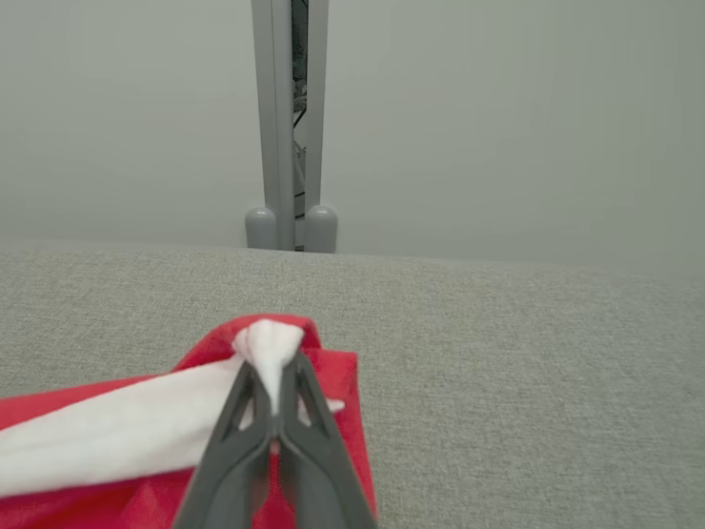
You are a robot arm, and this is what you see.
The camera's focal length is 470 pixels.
- the surface at column 37, row 173 distance from lens (centimeters): 44.3
- depth difference (the surface at column 140, row 220 farther than the surface at column 104, row 322) (centimeters): 25.2
- farther item, the surface at column 674, row 335 vs the surface at column 390, row 498: surface at column 674, row 335
- depth reading for the surface at column 498, row 343 (centimeters): 23.7
- the surface at column 109, row 170 depth value (centimeters): 45.1
- 3D distance between the surface at column 674, row 335 and the surface at column 140, row 220 (centimeters): 44.9
- direct distance the surface at column 390, row 498–the surface at column 109, row 170 (centimeters): 42.6
